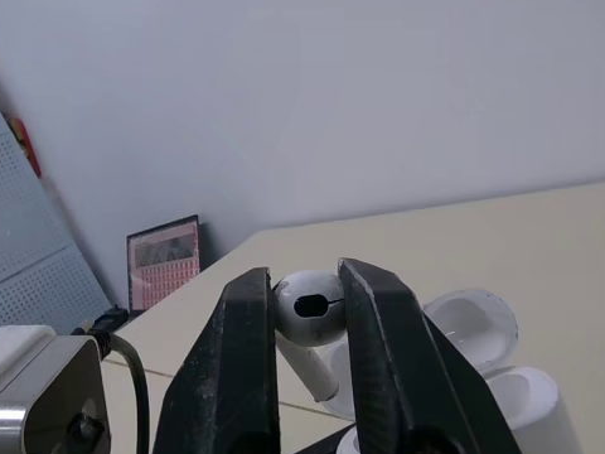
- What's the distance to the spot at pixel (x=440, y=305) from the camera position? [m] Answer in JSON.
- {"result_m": 0.117}
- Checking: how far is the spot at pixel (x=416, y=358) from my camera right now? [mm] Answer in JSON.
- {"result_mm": 69}
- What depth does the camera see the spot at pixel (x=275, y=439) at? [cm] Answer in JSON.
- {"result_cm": 6.0}
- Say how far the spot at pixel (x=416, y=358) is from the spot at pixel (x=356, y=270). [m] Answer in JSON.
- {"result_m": 0.026}
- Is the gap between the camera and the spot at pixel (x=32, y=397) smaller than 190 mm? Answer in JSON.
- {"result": true}
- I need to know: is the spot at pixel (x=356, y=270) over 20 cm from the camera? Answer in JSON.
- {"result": false}
